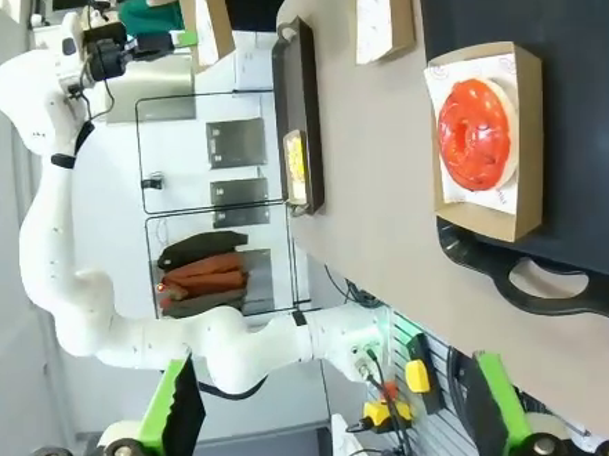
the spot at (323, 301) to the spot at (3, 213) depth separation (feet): 2.6
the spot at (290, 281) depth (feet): 15.1
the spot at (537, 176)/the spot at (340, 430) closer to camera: spot at (537, 176)
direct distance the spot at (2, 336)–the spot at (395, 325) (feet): 10.5
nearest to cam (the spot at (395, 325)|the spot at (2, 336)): spot at (395, 325)
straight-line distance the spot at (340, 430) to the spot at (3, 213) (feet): 10.9
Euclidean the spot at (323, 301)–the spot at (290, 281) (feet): 1.6
